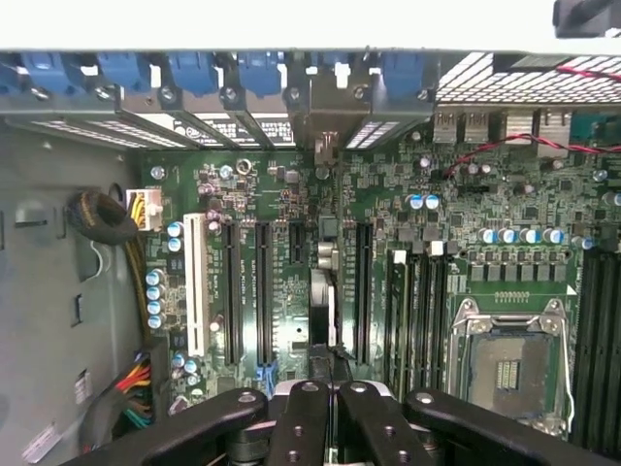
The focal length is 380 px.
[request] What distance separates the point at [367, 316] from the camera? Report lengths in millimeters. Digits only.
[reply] 240
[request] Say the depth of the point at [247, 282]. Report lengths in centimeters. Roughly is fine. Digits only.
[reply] 24
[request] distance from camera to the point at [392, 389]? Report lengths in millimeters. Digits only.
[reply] 246
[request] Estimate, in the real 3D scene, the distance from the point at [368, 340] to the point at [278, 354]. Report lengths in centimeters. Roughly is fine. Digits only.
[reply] 6
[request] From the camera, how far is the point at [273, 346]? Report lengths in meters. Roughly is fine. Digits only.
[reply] 0.24
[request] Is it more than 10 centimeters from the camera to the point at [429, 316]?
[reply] yes
